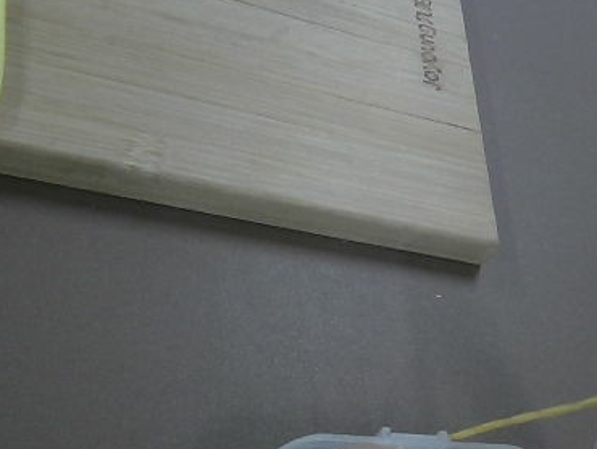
Query: Is pixel column 8, row 412 farther from the camera than pixel column 105, row 230?
Result: no
Query: depth of pixel column 141, row 89
(Unit: centimeters) Roughly is fine. Say it as you would aloud.
Result: twenty-nine centimetres
Query: Depth to pixel column 346, row 412, please. (Unit: centimeters) Roughly is fine. Say it as you would aloud.
Result: twenty-six centimetres
Query: how far away is pixel column 70, row 0 from the camera in this shot
(Unit: centimeters) Roughly is fine. Say it as you would aloud.
Result: thirty-one centimetres
Query: What's the distance from my viewpoint to pixel column 417, row 262, in centimeters? Roughly is fine. Say it as you would aloud.
Result: thirty-one centimetres
Query: Say the depth of pixel column 363, row 233. (Unit: centimeters) Roughly is fine. Say it as you would aloud.
Result: thirty centimetres
